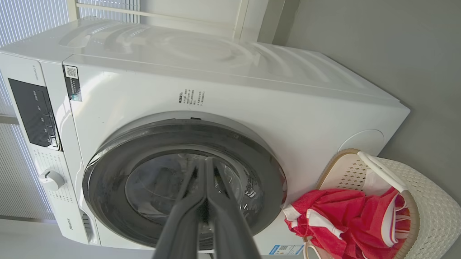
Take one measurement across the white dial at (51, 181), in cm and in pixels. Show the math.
Actual size: about 5.4 cm
Opposite edges: (42, 172), (58, 188)
Size in pixels = sqrt((58 - 42)^2 + (188 - 172)^2) = 23 px
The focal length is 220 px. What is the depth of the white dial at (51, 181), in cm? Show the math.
Depth = focal length * actual size / size in pixels = 220 * 5.4 / 23 = 51.7 cm
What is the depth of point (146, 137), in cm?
39.7
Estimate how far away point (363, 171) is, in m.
0.477
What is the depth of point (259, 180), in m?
0.475
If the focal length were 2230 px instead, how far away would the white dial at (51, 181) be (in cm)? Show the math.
Depth = focal length * actual size / size in pixels = 2230 * 5.4 / 23 = 523.6 cm
